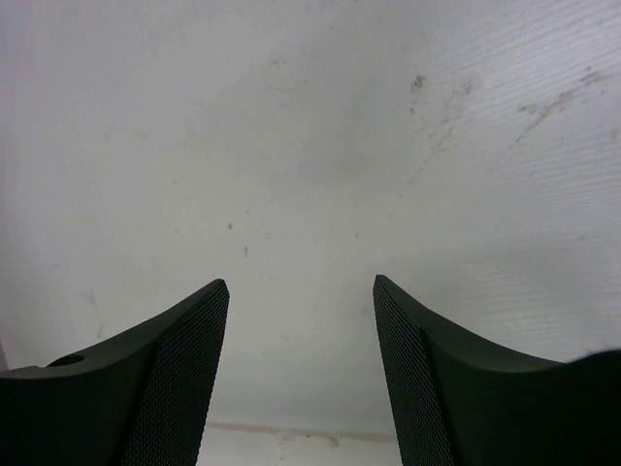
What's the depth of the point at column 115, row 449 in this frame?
I'd say 6.9 cm.

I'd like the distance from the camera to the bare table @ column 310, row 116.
The bare table @ column 310, row 116 sits about 29.5 cm away.

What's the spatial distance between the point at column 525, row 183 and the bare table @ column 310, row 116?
Just about 15.8 cm.

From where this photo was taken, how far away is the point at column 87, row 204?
Close to 44.0 cm.

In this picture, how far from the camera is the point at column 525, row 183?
About 23.6 cm from the camera.

